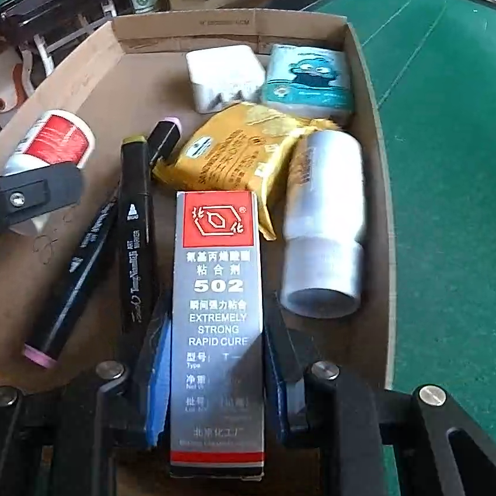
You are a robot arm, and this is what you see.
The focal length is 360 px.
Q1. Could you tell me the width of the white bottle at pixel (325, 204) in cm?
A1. Approx. 3.2 centimetres

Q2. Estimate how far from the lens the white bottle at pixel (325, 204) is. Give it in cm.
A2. Approx. 13.4 centimetres

